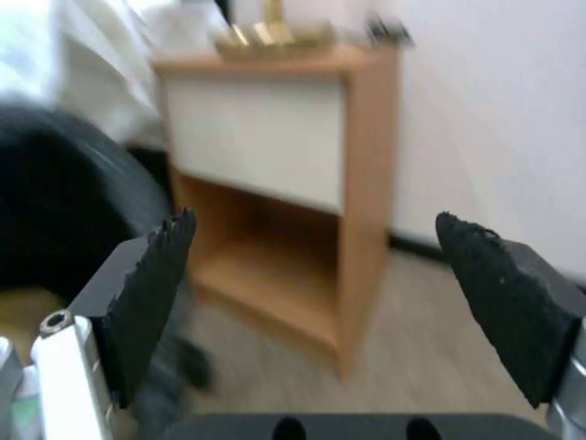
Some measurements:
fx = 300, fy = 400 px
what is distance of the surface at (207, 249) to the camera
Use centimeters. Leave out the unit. 72.8
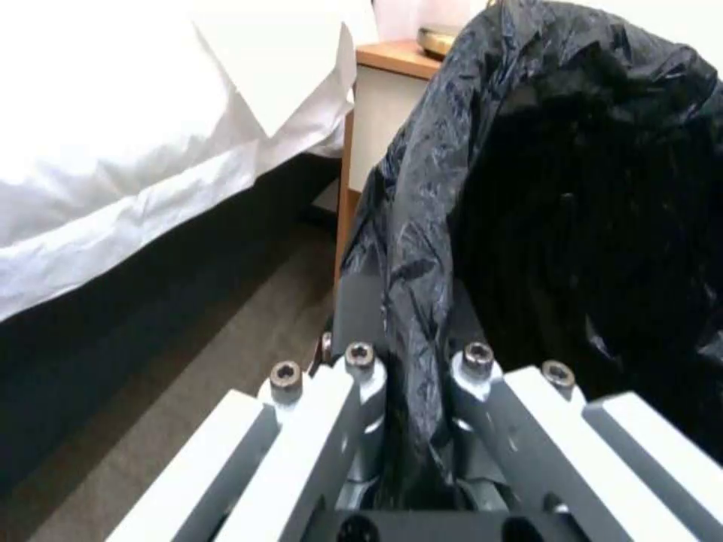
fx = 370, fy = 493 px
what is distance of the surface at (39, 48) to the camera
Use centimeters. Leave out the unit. 20.7
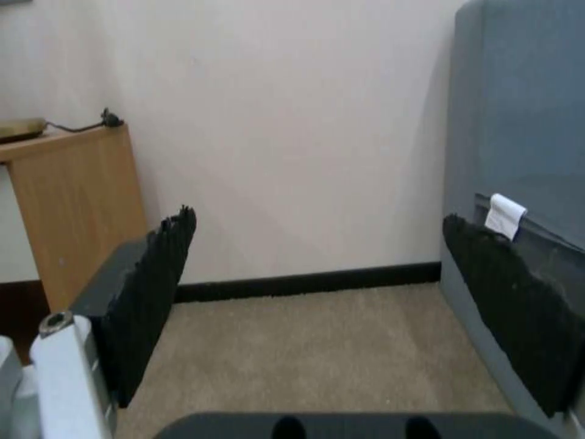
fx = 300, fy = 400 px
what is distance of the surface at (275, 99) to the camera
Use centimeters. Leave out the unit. 79.9
